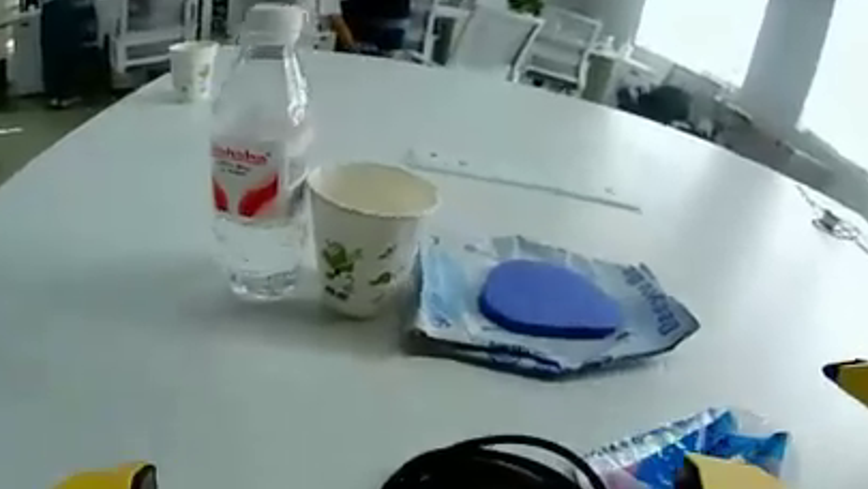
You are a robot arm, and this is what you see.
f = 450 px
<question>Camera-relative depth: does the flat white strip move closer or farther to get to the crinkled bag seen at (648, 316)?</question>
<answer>closer</answer>
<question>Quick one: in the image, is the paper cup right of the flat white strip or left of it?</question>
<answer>left</answer>
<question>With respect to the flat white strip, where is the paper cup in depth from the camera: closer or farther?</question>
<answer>closer</answer>
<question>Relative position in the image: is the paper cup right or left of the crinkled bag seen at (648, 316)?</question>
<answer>left</answer>
